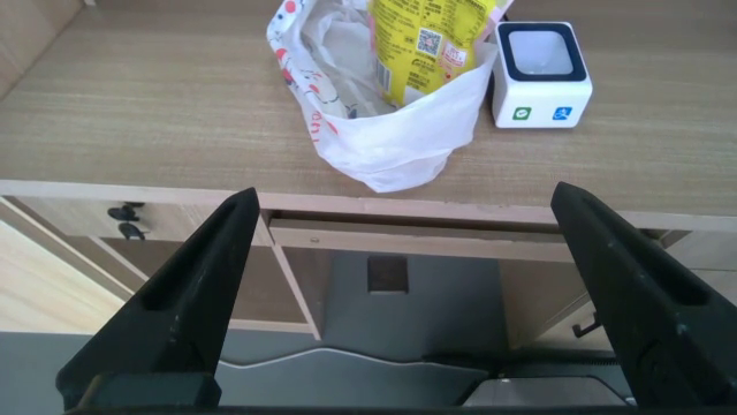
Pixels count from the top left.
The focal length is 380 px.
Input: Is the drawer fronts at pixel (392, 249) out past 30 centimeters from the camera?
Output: yep
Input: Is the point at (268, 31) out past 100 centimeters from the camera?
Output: nope
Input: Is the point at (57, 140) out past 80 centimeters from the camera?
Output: nope
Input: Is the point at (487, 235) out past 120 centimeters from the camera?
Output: nope
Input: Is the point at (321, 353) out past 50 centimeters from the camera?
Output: yep
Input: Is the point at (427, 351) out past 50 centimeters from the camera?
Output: yep
